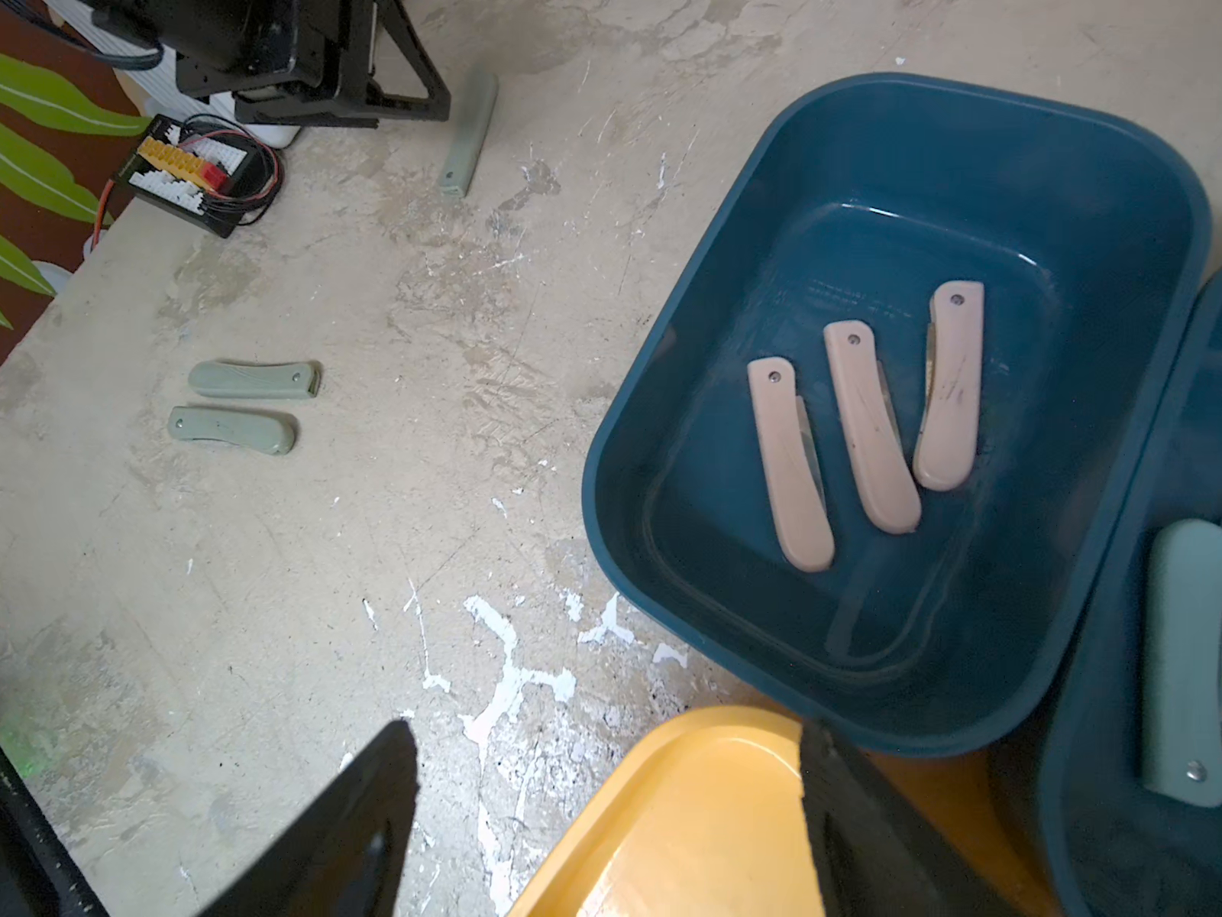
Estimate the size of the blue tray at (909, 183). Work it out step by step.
Real size: about 24.1 cm
Edge pixels: (768, 692), (1014, 96)
Size in pixels = sqrt((1014 - 768)^2 + (692 - 96)^2) = 645 px
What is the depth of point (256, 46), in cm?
23.0
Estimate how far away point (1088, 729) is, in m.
0.197
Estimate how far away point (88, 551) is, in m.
0.339
